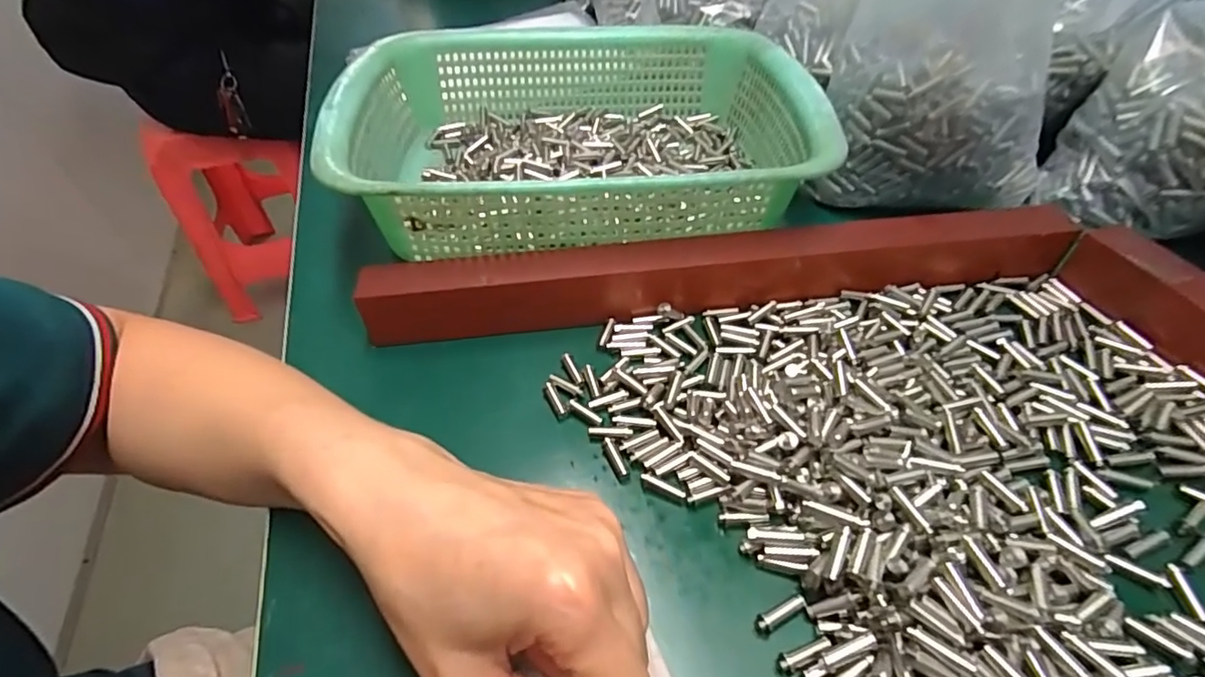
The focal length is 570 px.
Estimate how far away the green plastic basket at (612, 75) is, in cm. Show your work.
Edge pixels: (309, 150), (843, 133)
Physical span ≈ 35.9 cm
Apparent span = √((843 − 309)² + (150 − 133)²) = 534 px
Distance from the camera = focal length × physical span ÷ apparent span = 570 × 35.9 ÷ 534 = 38.3 cm
